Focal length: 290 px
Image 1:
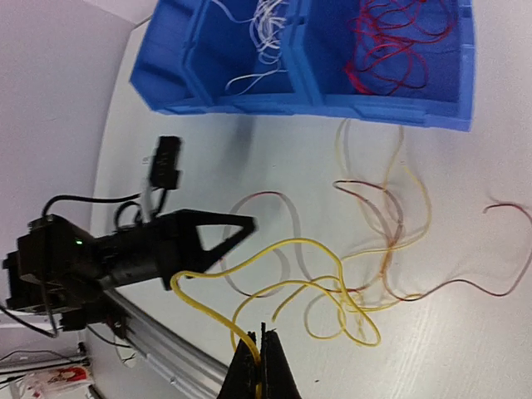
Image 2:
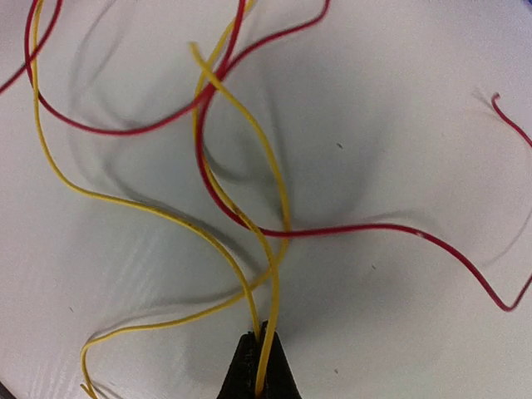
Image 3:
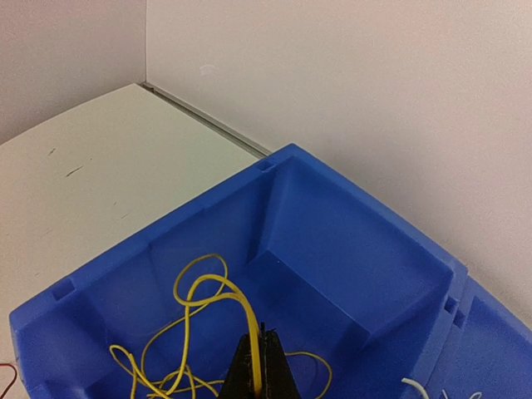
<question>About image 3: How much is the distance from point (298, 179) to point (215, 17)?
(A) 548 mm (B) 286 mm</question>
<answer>(B)</answer>
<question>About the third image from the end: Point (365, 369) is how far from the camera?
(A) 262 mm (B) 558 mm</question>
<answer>(A)</answer>
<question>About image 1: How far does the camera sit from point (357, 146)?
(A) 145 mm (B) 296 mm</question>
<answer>(B)</answer>
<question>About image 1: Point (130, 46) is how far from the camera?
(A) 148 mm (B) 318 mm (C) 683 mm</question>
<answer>(C)</answer>
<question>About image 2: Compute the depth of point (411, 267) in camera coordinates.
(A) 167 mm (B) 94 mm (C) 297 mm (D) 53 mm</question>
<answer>(B)</answer>
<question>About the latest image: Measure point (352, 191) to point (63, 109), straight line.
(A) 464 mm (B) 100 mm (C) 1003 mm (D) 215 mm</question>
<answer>(A)</answer>
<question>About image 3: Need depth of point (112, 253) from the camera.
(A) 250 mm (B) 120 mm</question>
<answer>(B)</answer>
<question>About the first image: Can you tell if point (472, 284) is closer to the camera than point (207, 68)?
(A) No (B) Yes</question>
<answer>(B)</answer>
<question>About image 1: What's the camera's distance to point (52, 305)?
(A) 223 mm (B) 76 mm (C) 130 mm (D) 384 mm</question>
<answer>(A)</answer>
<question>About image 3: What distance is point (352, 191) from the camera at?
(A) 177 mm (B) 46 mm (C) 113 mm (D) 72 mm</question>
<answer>(A)</answer>
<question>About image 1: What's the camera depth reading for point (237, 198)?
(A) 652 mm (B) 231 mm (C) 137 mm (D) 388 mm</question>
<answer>(D)</answer>
